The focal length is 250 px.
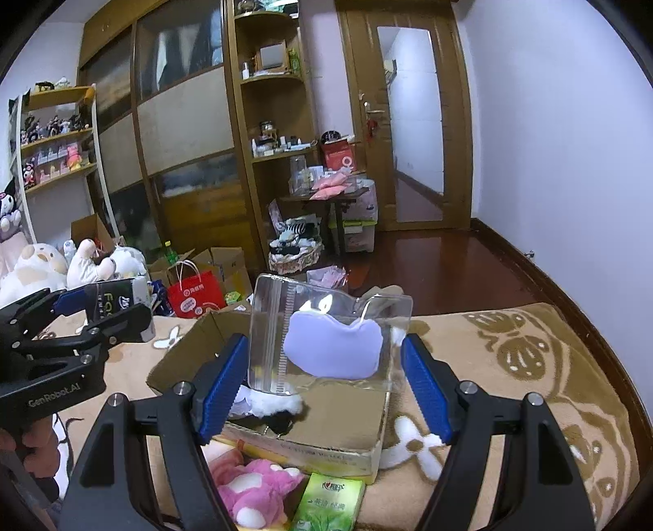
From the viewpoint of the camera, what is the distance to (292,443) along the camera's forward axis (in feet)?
0.475

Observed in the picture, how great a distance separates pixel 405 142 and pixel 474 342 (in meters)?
1.713

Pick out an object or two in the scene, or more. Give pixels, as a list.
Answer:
- green tissue pack (331, 507)
- pink plush (253, 494)
- clear plastic pouch (327, 339)

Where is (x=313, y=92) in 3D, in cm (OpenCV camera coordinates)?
(-8.6, -124.1, 142.5)

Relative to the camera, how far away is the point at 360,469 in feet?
0.503

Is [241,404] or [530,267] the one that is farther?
[530,267]

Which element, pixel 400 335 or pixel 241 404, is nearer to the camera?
pixel 400 335

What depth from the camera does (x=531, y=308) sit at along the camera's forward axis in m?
0.390

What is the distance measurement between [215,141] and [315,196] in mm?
629

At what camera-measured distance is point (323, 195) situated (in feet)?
3.401

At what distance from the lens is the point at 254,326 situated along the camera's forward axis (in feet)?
0.349

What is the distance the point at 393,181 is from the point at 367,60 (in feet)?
3.111

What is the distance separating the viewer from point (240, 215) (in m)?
1.339

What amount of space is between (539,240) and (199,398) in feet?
5.161

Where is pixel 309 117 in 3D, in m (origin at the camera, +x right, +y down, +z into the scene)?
(-0.088, -0.871, 1.236)

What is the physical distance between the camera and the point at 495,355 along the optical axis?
0.291m

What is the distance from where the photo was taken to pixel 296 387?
0.359 feet

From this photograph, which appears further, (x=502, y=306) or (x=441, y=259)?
(x=441, y=259)
